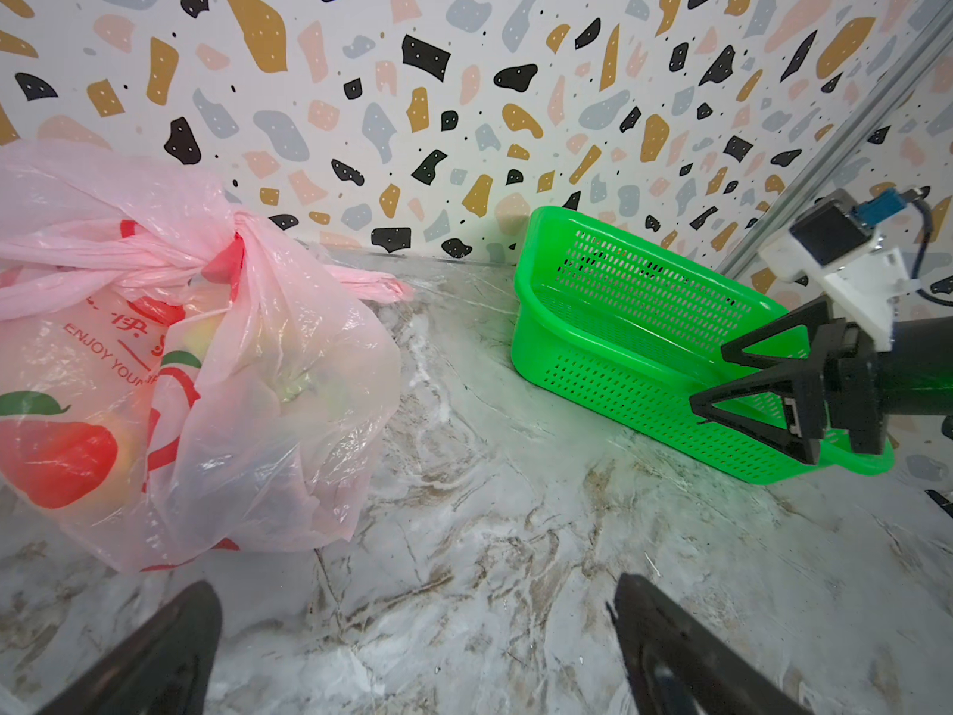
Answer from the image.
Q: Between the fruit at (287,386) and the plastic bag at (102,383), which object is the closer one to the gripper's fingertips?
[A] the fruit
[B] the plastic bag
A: A
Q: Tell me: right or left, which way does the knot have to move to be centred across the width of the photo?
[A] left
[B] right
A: B
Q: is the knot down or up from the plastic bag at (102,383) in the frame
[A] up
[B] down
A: A
